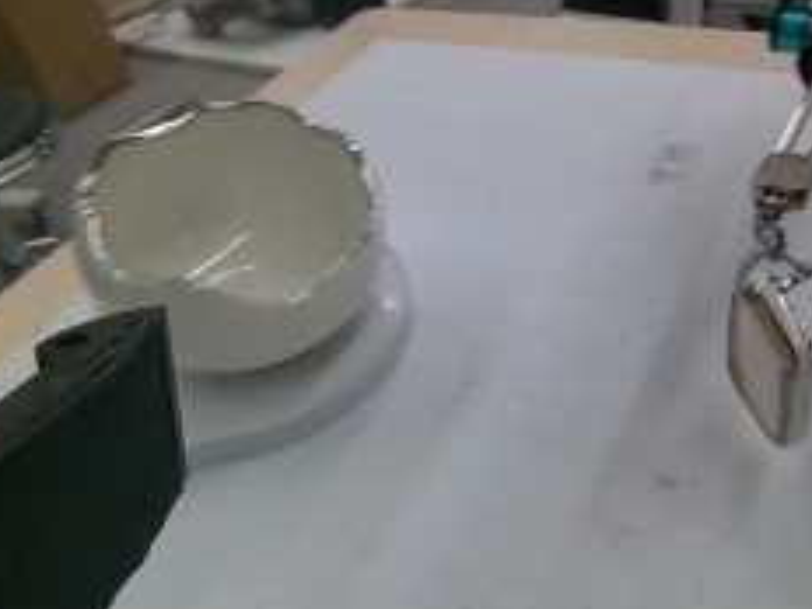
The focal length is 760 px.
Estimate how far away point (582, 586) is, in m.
0.277
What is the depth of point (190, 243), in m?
0.374
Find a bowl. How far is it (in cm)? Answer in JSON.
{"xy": [225, 194], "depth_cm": 37.9}
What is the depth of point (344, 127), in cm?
55.6
